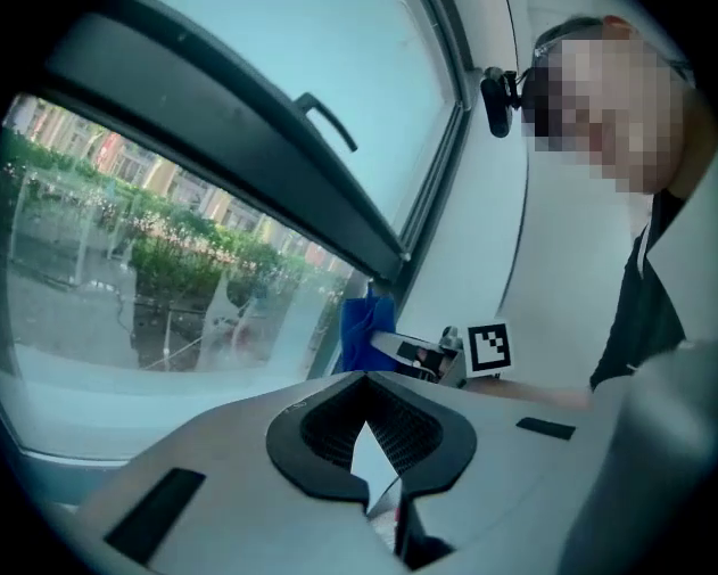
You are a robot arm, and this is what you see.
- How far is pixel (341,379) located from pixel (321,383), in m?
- 0.012 m
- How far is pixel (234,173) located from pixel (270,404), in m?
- 0.213 m
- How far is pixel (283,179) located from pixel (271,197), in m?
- 0.028 m
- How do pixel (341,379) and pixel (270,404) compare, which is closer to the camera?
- Pixel (270,404)
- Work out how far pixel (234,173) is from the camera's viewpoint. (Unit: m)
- 0.142 m
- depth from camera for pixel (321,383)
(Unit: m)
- 0.088 m
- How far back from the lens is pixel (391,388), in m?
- 0.083 m
